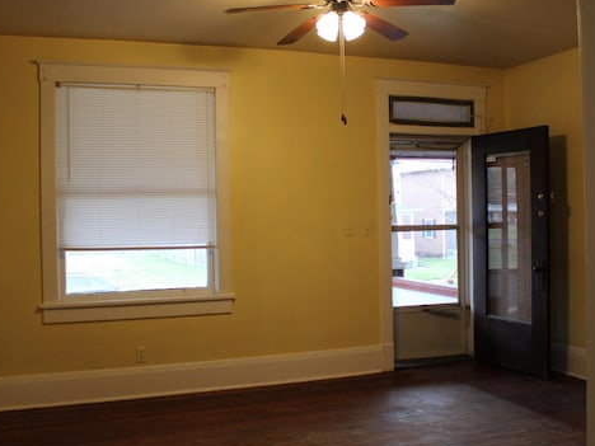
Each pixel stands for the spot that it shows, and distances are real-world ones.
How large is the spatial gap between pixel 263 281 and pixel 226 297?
0.32 m

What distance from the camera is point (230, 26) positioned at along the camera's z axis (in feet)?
13.0

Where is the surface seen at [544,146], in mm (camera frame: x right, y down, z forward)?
(1956, -605, 4633)

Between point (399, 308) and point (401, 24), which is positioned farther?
point (399, 308)

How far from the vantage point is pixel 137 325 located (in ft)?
14.1

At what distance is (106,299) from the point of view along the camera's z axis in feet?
13.9

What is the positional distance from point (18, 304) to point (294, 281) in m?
2.03

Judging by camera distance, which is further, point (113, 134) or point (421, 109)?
point (421, 109)

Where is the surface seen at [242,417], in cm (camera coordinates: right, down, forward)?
(-37, 129, 387)

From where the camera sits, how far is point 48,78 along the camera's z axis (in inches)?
161

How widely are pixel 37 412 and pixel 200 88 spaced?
259cm

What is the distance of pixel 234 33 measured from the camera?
4147 mm

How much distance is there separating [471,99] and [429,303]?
6.18 ft

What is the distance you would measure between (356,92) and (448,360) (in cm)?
252

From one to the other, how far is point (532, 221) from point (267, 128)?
2.27 m

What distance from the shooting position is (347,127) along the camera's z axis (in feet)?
15.9

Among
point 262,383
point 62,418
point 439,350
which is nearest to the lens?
point 62,418

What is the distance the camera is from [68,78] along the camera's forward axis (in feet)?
13.5

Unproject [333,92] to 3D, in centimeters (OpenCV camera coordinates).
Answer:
(30, -108, 479)

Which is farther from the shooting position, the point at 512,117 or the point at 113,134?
the point at 512,117

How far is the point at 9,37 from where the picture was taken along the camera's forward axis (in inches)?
158

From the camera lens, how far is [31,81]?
407 cm

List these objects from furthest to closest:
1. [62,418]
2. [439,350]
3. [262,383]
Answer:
1. [439,350]
2. [262,383]
3. [62,418]
